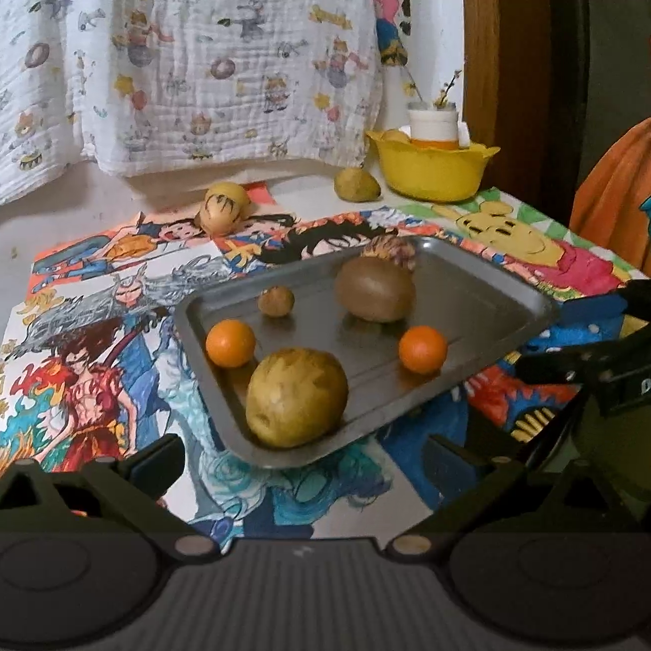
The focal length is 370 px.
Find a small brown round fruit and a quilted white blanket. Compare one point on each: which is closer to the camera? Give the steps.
Small brown round fruit: pixel (275, 301), depth ≈ 29.6 cm
Quilted white blanket: pixel (264, 71), depth ≈ 42.7 cm
Compare the depths: 29.6 < 42.7
Closer: small brown round fruit
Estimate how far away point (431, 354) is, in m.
0.232
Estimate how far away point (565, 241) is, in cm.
43.8
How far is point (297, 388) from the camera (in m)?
0.178
